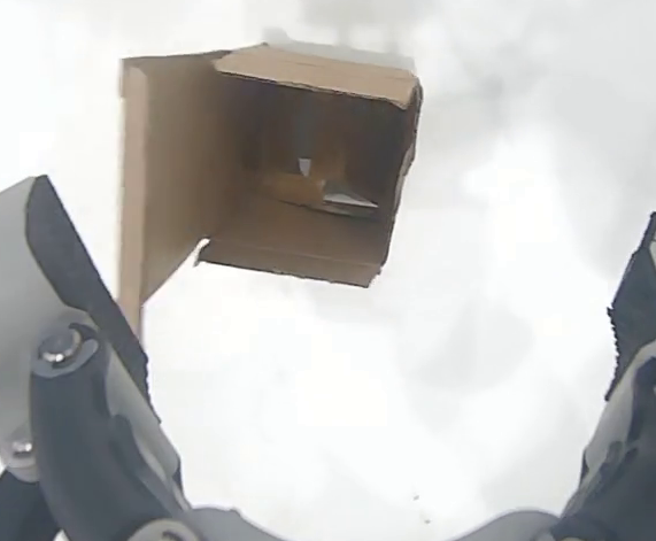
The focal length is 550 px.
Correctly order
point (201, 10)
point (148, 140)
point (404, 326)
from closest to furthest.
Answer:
point (148, 140) < point (201, 10) < point (404, 326)

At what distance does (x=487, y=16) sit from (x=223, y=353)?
250mm

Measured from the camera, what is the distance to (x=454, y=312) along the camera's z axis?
33.9 cm

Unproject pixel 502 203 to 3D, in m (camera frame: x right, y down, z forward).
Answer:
(0.101, -0.038, 0.311)

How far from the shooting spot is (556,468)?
0.383 meters

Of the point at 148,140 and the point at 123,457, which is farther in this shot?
the point at 148,140

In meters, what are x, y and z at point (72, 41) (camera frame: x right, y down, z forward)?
(-0.135, -0.120, 0.285)

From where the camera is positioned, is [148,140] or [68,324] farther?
[148,140]

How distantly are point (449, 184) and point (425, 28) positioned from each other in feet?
0.287

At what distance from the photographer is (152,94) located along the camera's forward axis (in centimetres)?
14.2

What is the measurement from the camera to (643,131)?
11.50 inches

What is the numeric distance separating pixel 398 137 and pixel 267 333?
0.471 feet

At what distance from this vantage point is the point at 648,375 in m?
0.082

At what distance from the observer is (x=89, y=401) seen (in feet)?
0.252

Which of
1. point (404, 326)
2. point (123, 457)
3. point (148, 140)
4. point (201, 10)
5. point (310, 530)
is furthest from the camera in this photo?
point (310, 530)

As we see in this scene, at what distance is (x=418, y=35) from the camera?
0.909 ft

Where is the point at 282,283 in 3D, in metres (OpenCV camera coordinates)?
(-0.027, 0.007, 0.334)

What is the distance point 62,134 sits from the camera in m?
0.304

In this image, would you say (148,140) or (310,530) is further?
(310,530)

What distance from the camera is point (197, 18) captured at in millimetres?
278

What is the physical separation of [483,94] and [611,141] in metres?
0.081

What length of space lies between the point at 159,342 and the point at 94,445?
28.8cm

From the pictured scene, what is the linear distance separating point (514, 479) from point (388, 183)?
23.0 centimetres
